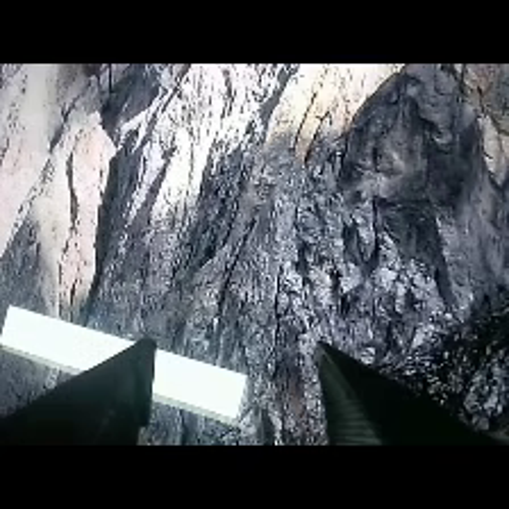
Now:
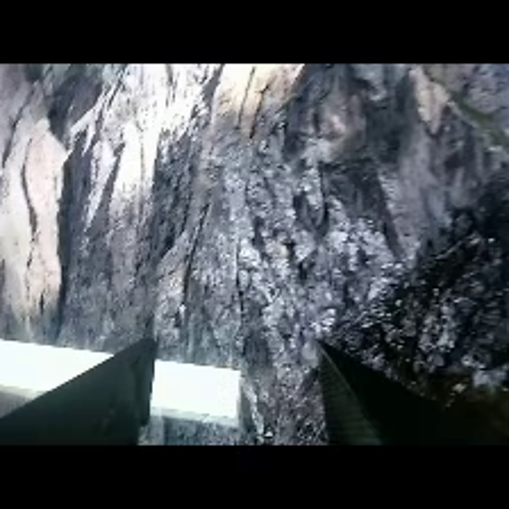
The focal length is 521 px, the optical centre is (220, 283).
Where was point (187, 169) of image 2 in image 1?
[236, 182]
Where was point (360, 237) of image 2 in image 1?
[410, 279]
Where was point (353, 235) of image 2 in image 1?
[403, 275]
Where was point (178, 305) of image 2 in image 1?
[212, 316]
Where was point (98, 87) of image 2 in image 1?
[155, 89]
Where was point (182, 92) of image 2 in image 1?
[239, 106]
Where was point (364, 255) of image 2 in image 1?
[413, 298]
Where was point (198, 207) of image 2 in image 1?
[244, 223]
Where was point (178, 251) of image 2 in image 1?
[218, 262]
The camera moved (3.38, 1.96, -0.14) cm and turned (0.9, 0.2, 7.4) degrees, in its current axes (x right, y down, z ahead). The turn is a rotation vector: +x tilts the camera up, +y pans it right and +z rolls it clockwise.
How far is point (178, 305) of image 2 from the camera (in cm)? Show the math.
Same point in image 1: (212, 316)
Lens distortion: small
With the camera's turn undone = (212, 316) rotated by (-0.9, -0.2, -7.4) degrees = (215, 325)
Disparity in x = 215 - 178 = 37 px
Pixels from centre = 215 - 220 = -5 px
Depth = (focal length * move right - pixels from centre * move ahead) / disparity = (521 * 3.38 - (-5) * (-0.14)) / 37 = (1760.98 - 0.7) / 37 = 1760.28 / 37 = 47.6 cm
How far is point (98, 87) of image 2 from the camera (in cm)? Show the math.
Same point in image 1: (155, 89)
Lens distortion: small
With the camera's turn undone = (155, 89) rotated by (-0.9, -0.2, -7.4) degrees = (130, 108)
Disparity in x = 130 - 98 = 32 px
Pixels from centre = 130 - 220 = -90 px
Depth = (focal length * move right - pixels from centre * move ahead) / disparity = (521 * 3.38 - (-90) * (-0.14)) / 32 = (1760.98 - 12.6) / 32 = 1748.38 / 32 = 54.6 cm
